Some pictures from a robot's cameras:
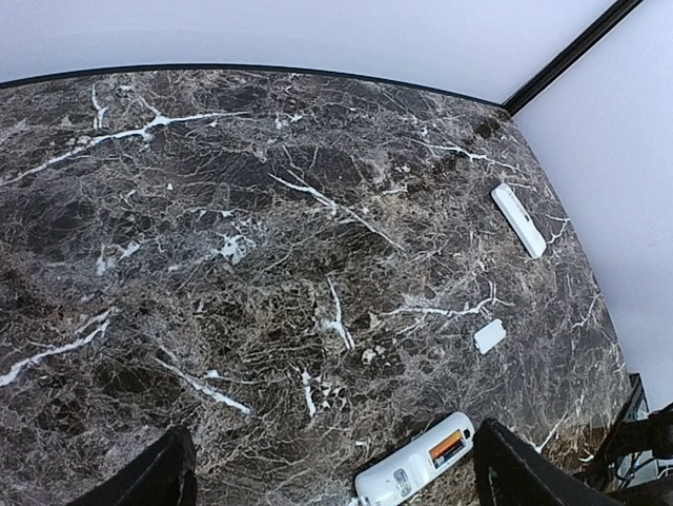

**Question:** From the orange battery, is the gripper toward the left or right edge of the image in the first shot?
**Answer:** Left

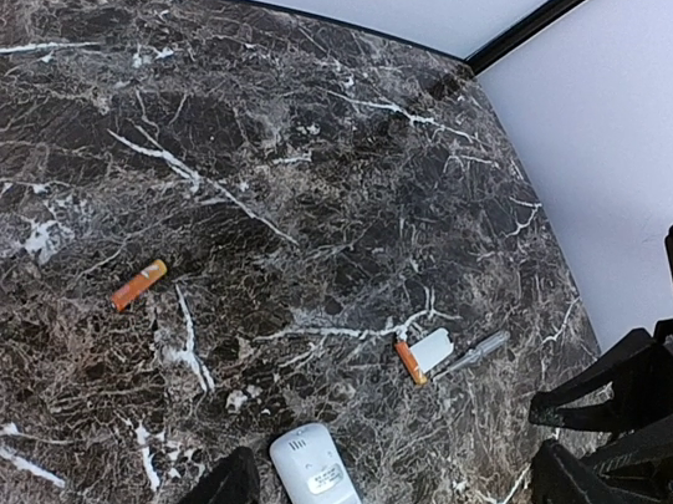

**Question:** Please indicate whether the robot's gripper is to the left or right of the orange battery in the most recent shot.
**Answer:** Right

